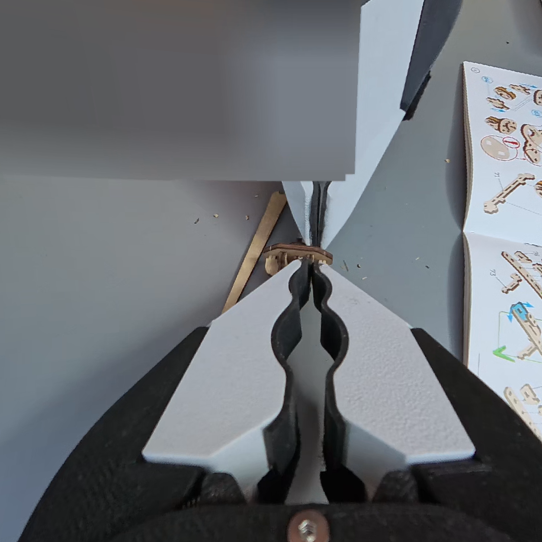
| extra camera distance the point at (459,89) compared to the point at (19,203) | 38 mm |
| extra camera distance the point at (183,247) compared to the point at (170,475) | 122 mm |
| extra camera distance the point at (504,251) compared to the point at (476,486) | 118 mm |
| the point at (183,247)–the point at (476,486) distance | 160 mm |
